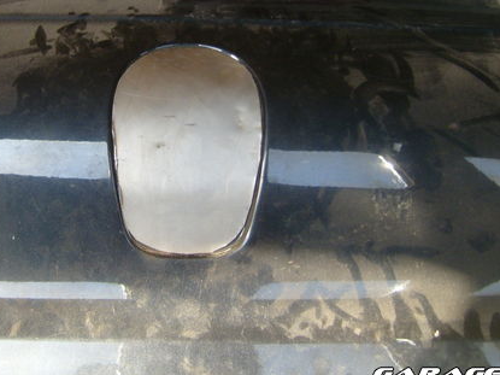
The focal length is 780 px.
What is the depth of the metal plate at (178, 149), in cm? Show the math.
Endpoints: (187, 44), (187, 256)
True span ≈ 17.4 cm
Span in the image = 256 − 44 = 212 px
Distance = focal length × true span / span in the image = 780 × 17.4 / 212 = 64.0 cm
